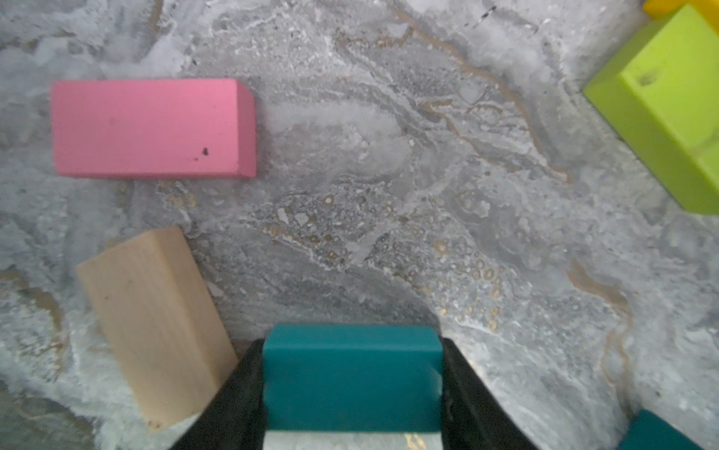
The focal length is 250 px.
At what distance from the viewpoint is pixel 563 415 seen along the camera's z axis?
0.10 m

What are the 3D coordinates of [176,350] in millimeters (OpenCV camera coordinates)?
(-57, 42, 81)

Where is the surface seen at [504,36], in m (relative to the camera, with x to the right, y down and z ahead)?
(0.054, -0.058, 0.089)

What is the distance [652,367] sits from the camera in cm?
9.6

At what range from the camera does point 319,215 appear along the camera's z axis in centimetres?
9.4

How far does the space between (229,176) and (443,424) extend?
10.5 centimetres

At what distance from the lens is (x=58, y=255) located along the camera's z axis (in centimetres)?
9.6

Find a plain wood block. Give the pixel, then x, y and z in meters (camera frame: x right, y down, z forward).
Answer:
(155, 323), at (-0.064, 0.033, 0.081)

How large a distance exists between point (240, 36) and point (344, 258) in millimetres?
84

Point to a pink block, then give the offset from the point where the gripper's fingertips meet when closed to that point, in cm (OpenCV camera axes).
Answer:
[147, 126], offset (-6.6, -7.6, -1.5)

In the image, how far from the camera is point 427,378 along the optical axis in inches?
3.10

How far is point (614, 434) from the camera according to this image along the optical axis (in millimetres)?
97

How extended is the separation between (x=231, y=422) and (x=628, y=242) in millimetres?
142

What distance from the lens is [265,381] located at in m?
0.08

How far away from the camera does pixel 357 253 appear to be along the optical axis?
9.4cm

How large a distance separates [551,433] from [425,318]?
65 mm

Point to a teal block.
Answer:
(352, 381)
